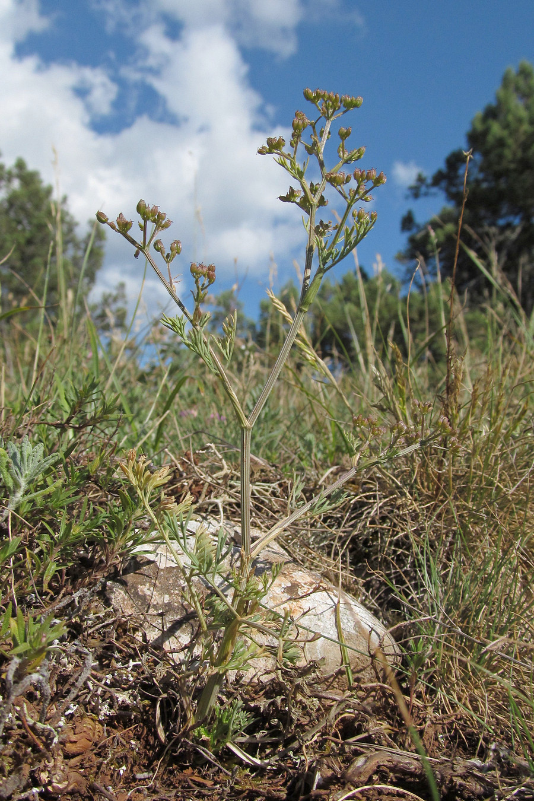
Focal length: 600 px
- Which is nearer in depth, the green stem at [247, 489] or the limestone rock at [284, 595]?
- The green stem
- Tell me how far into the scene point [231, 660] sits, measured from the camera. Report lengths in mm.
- About 256 millimetres
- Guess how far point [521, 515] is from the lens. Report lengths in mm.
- About 382 millimetres
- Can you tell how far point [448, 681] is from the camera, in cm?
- About 30.7 centimetres
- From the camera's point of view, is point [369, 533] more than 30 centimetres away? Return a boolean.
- True
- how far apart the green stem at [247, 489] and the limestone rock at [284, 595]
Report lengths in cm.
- About 9.6 centimetres
